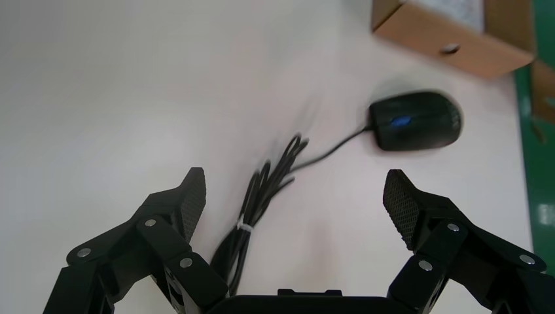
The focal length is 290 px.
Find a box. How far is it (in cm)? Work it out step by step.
Location: (490, 52)
Edges: (388, 39), (535, 39)
Size in the image = 535 - 388 = 147 px
True size ≈ 16.3 cm
Depth = focal length * true size / size in the image = 290 * 16.3 / 147 = 32.2 cm
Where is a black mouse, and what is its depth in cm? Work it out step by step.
Location: (415, 119)
Edges: (370, 126), (461, 115)
Size in the image = sqrt((461 - 370)^2 + (126 - 115)^2) = 92 px
True size ≈ 8.6 cm
Depth = focal length * true size / size in the image = 290 * 8.6 / 92 = 27.1 cm
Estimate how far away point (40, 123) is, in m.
0.207
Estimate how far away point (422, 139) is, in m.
0.267
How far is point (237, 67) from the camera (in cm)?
25.1
